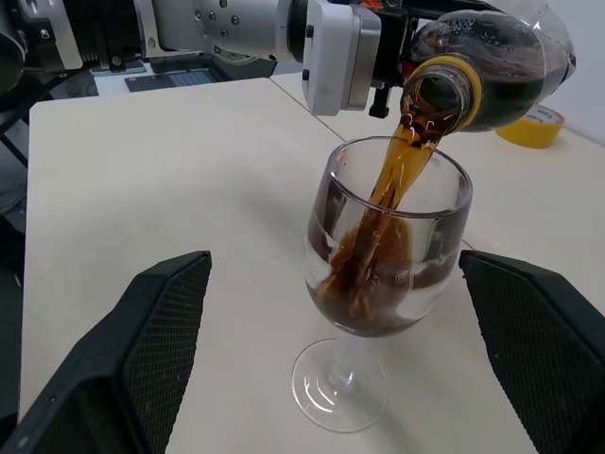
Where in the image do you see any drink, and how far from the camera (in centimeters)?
(372, 221), 14 cm
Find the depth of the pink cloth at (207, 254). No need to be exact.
Can't see any pink cloth.
